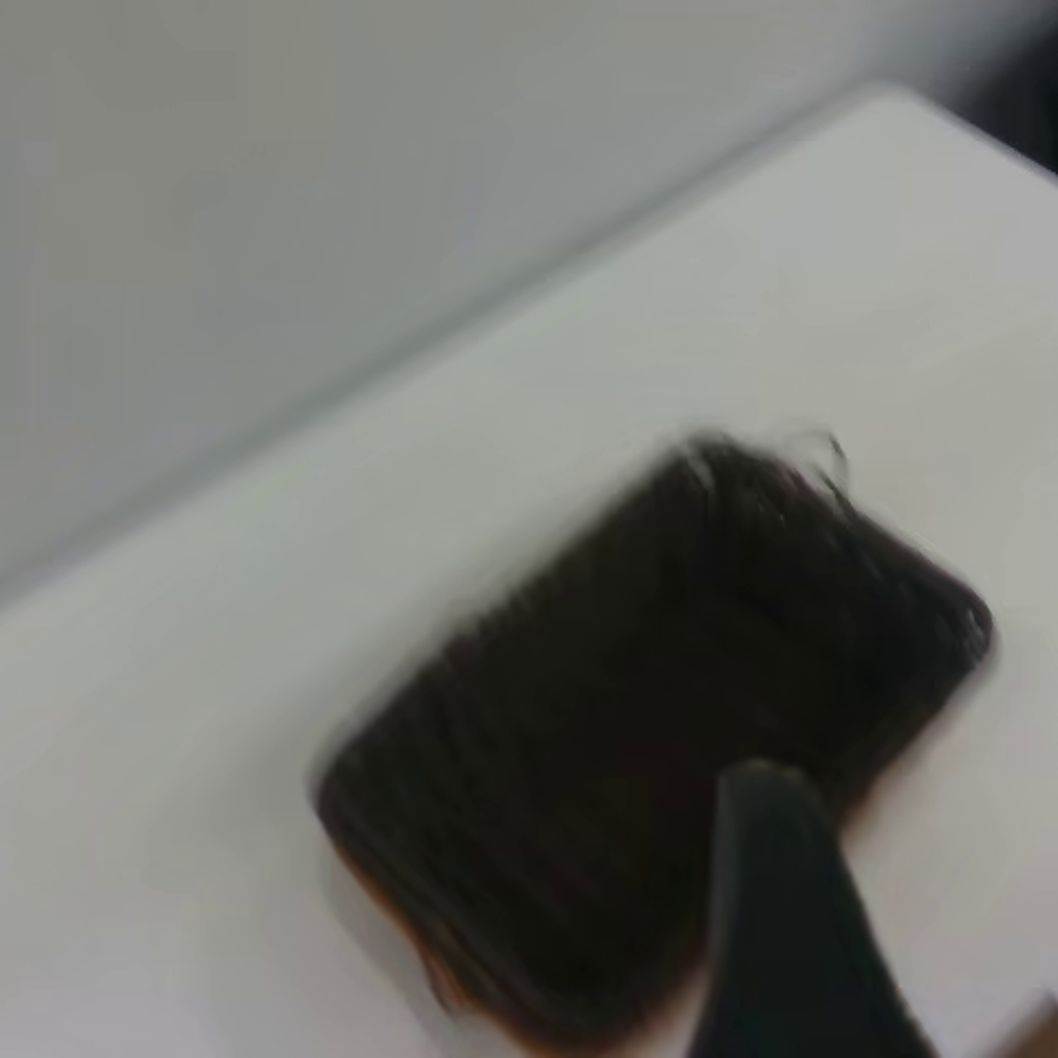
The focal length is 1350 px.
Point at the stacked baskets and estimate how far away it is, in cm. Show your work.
Pixel: (655, 726)
Opposite edges: (423, 954), (862, 514)
Span in the image = sqrt((862 - 423)**2 + (954 - 514)**2) = 622 px
Physical span ~ 31.9 cm
Distance from the camera = focal length * physical span / span in the image = 1350 * 31.9 / 622 = 69.2 cm
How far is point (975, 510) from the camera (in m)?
0.866
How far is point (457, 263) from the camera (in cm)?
92.7
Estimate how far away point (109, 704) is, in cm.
81.7
